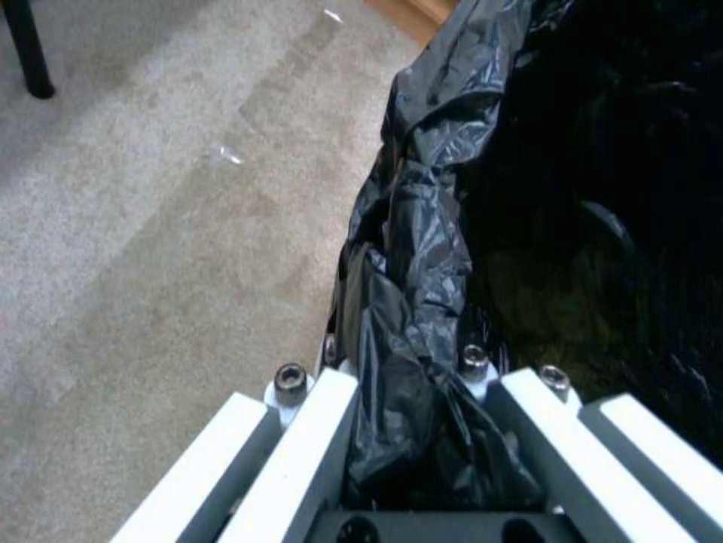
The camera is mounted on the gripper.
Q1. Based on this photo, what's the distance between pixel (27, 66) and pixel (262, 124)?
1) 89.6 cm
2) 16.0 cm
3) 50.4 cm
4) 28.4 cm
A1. 4

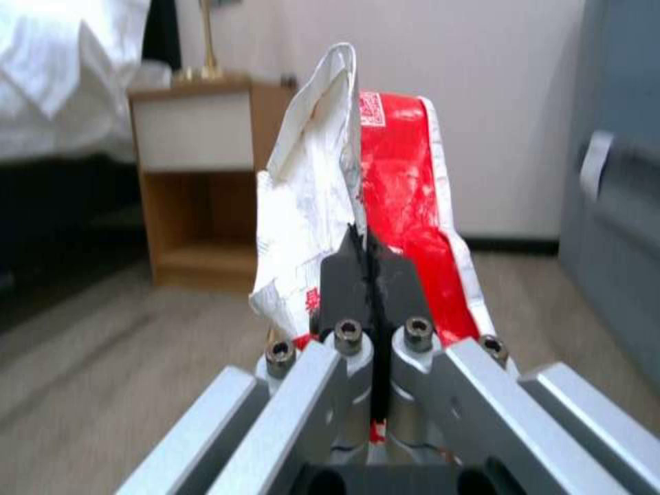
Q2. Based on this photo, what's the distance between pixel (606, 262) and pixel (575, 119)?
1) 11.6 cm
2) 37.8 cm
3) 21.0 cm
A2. 2

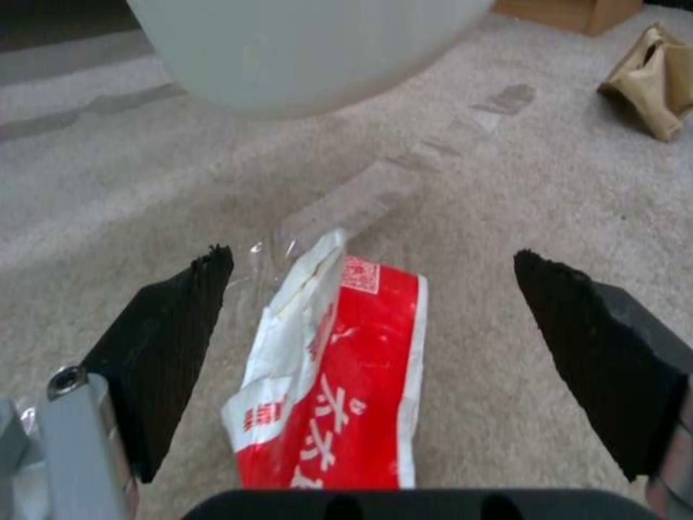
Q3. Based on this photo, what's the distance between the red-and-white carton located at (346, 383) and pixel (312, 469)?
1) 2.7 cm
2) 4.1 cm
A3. 2

